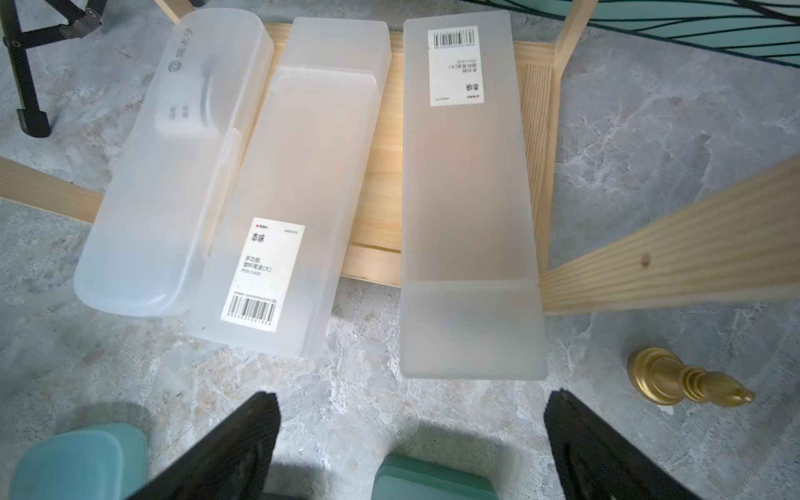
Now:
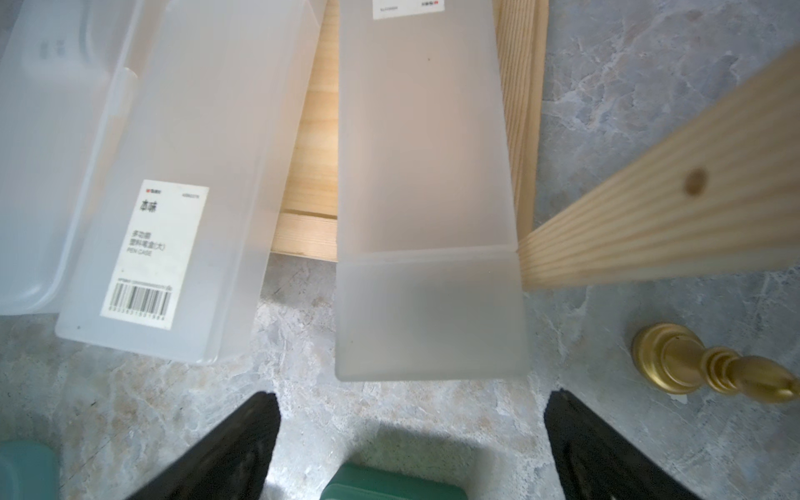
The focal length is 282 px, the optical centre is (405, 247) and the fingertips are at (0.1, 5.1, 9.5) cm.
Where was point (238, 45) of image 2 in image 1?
[324, 117]
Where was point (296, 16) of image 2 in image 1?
[368, 94]
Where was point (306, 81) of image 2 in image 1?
[370, 142]
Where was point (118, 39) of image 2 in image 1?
[230, 106]
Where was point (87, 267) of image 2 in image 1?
[212, 282]
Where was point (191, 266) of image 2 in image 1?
[292, 285]
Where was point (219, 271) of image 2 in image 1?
[312, 290]
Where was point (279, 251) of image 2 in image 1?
[346, 275]
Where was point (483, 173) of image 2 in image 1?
[511, 224]
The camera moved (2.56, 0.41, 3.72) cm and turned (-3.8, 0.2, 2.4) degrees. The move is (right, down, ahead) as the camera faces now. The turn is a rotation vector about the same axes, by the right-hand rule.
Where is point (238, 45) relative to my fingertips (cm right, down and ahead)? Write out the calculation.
Match in image 1: (324, 117)
Lens distortion: small
With the camera's turn undone = (324, 117) rotated by (3.8, -0.2, -2.4) degrees = (314, 97)
Disparity in x = 314 - 238 = 76 px
Pixels from centre = 314 - 405 = -91 px
Depth = (focal length × move right - pixels from centre × move ahead) / disparity = (282 × 2.56 - (-91) × 3.72) / 76 = (721.92 - (-338.52)) / 76 = 1060.44 / 76 = 14.0 cm
Right of the camera ≈ -8.4 cm
Down from the camera ≈ -9.4 cm
Offset = (right, down, depth) - fingertips = (-8.4, -9.4, 14.0) - (0.1, 5.1, 9.5) = (-8.5, -14.5, 4.5) cm
Is that point where the fingertips would close? no
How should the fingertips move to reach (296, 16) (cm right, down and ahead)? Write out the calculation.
Match in image 1: (368, 94)
Lens distortion: small
With the camera's turn undone = (368, 94) rotated by (3.8, -0.2, -2.4) degrees = (358, 71)
Disparity in x = 358 - 296 = 62 px
Pixels from centre = 358 - 405 = -47 px
Depth = (focal length × move right - pixels from centre × move ahead) / disparity = (282 × 2.56 - (-47) × 3.72) / 62 = (721.92 - (-174.84)) / 62 = 896.76 / 62 = 14.5 cm
Right of the camera ≈ -5.6 cm
Down from the camera ≈ -11.2 cm
Offset = (right, down, depth) - fingertips = (-5.6, -11.2, 14.5) - (0.1, 5.1, 9.5) = (-5.7, -16.3, 5.0) cm
Is that point where the fingertips would close? no
